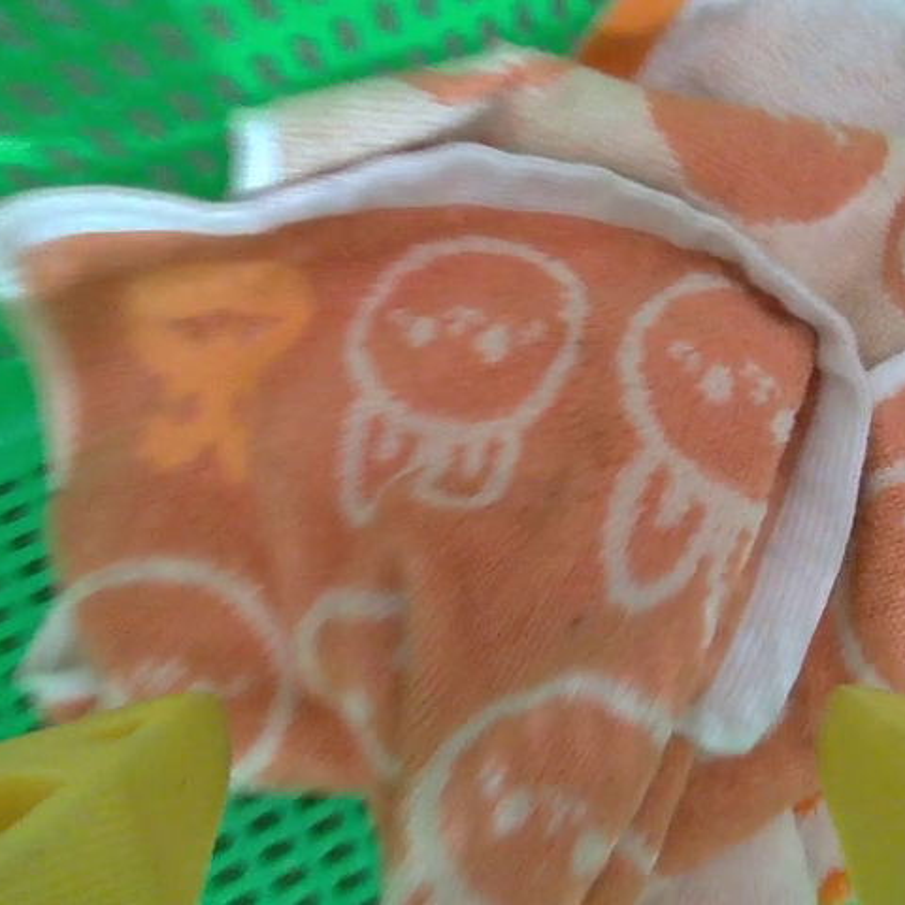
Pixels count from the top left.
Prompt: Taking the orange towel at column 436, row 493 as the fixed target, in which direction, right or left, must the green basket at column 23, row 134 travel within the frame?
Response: right

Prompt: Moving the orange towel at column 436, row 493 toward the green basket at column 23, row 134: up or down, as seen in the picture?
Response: up

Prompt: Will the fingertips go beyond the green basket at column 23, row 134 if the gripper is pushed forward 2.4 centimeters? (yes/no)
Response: no

